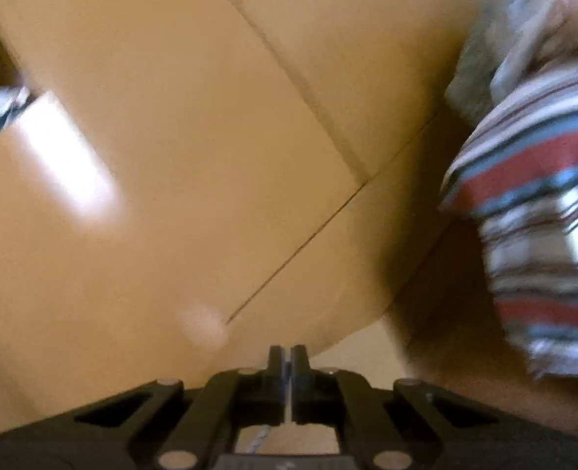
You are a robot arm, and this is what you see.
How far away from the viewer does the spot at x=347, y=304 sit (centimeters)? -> about 70.7 centimeters
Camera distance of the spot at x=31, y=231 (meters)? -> about 0.468 meters
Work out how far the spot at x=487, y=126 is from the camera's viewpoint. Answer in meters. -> about 0.284 meters
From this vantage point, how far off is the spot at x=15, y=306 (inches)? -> about 18.0 inches
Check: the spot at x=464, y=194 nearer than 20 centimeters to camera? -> no
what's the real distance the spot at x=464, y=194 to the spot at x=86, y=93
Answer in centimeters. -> about 55.5 centimeters
